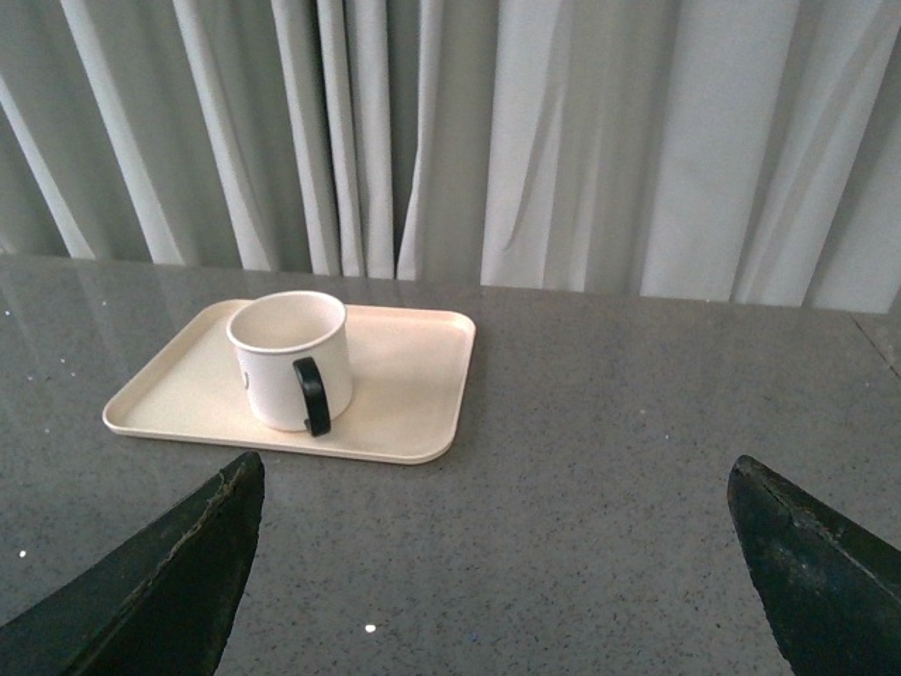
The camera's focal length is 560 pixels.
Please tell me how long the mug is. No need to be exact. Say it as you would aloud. twelve centimetres
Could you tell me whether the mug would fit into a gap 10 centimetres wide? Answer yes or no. yes
